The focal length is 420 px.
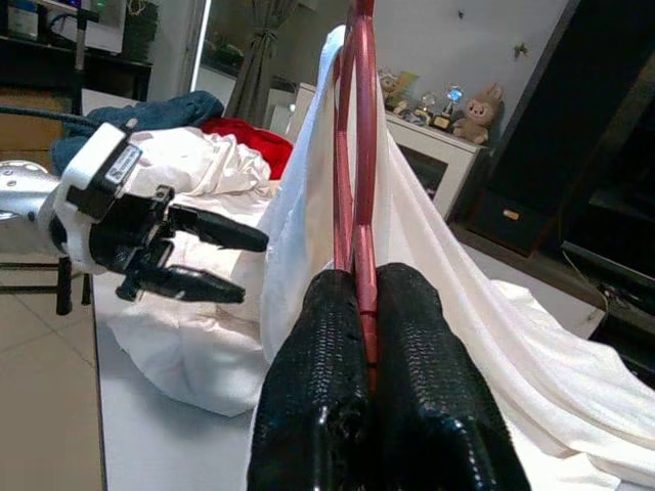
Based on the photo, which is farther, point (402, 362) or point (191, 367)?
point (191, 367)

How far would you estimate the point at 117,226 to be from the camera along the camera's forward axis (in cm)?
28.5

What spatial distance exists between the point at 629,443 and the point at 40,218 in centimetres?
59.0

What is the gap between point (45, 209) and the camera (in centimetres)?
28.1

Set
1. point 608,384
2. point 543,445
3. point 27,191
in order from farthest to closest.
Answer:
point 608,384, point 543,445, point 27,191

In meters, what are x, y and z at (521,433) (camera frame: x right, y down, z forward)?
(0.195, 0.191, 0.412)

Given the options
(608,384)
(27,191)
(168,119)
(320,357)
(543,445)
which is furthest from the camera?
(168,119)

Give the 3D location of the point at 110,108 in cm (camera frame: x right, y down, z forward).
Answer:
(-46.4, -28.6, 87.8)

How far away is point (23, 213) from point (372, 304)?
0.295 m

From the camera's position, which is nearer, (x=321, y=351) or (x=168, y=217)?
(x=321, y=351)

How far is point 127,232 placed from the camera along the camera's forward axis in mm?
284

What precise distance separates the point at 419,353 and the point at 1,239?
0.336m

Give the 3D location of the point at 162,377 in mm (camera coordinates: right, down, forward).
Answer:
(-137, 113, 343)

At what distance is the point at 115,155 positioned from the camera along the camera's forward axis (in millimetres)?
247

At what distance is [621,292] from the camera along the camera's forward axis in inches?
49.91

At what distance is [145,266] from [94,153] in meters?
0.079

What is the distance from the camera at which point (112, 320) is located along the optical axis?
1.249ft

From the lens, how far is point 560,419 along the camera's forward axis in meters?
0.418

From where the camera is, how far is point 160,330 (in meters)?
0.381

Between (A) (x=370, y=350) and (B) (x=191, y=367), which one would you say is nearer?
(A) (x=370, y=350)

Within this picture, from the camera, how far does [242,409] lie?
1.115ft

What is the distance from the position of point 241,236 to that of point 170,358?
133 millimetres

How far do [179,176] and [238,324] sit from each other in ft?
1.074
